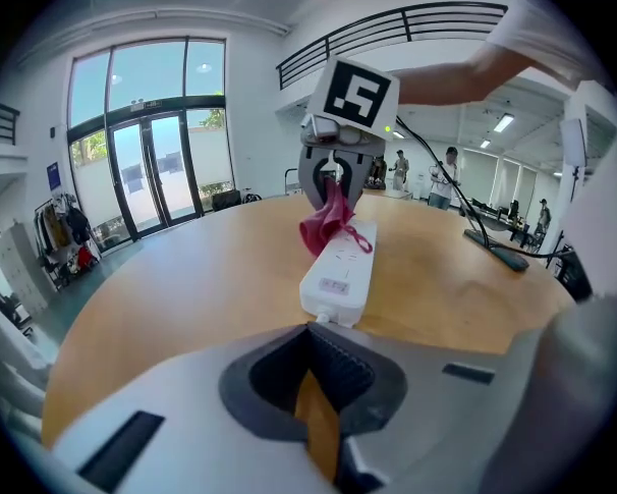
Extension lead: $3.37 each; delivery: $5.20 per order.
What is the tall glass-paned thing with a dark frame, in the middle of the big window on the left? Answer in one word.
Door

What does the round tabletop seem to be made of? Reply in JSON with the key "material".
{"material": "wood"}

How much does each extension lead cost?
$3.37 each

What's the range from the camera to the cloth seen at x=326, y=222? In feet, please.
Around 0.6 ft.

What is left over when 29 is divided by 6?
Dividing 29 by 6 leaves a remainder of 5.

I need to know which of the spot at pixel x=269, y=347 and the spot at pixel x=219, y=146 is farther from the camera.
Probably the spot at pixel x=219, y=146.

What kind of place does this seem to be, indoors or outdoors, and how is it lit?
Bright indoor room with large windows

